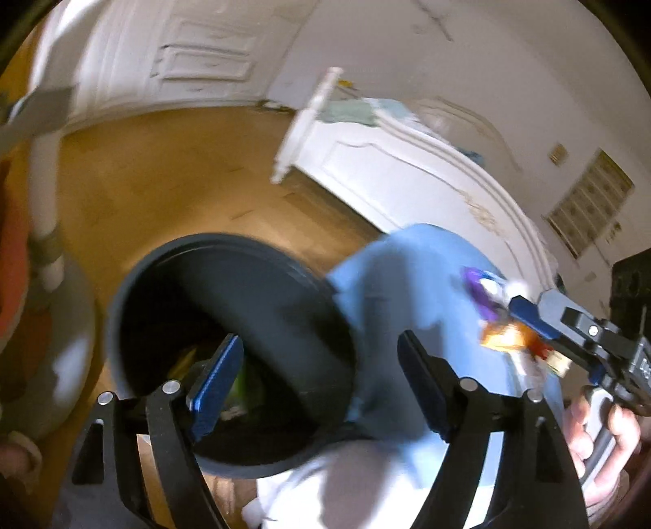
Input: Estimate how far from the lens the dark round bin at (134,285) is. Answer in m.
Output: ~0.201 meters.
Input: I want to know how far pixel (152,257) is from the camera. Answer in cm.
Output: ~22.6 centimeters.
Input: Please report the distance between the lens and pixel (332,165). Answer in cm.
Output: ~116.0 centimeters.
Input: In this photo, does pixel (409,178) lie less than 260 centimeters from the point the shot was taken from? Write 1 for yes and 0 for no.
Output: 1
